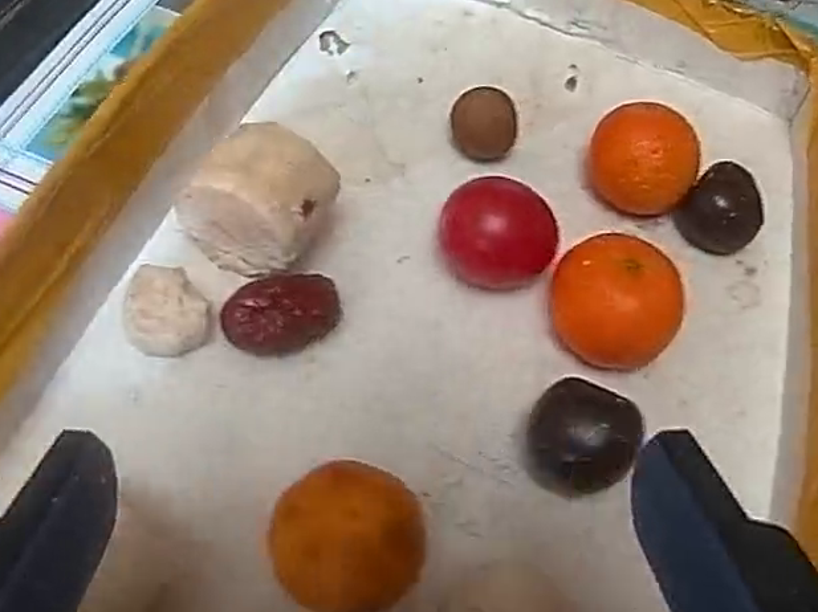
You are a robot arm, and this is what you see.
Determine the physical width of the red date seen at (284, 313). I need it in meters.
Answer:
I'd put it at 0.020 m.
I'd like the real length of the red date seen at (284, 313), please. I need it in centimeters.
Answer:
Roughly 2.9 cm at its longest.
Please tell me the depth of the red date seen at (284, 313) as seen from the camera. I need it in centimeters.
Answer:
Somewhere near 19.3 cm.
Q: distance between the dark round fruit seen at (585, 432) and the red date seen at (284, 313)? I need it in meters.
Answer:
Around 0.075 m.
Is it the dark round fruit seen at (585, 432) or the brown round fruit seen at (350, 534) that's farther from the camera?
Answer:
The dark round fruit is deeper.
